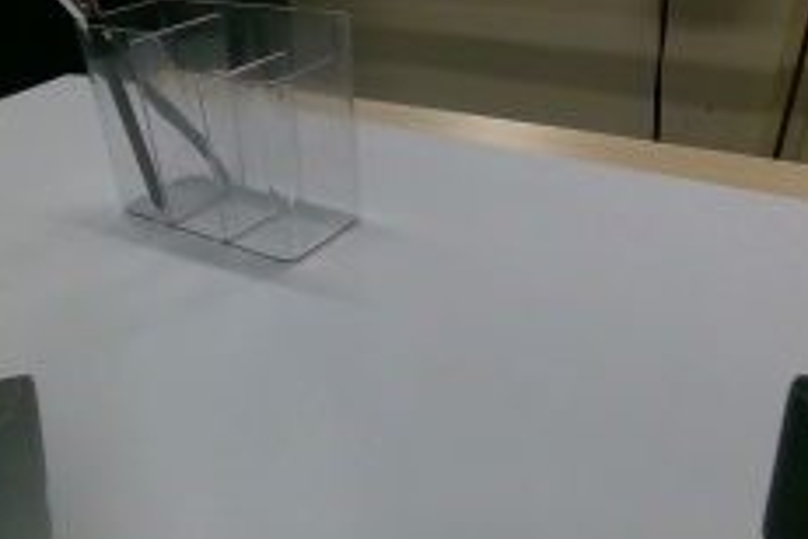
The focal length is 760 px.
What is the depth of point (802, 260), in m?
0.33
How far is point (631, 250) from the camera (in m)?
0.34
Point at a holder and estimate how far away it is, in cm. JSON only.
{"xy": [229, 127], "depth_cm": 33.2}
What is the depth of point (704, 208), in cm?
37.4
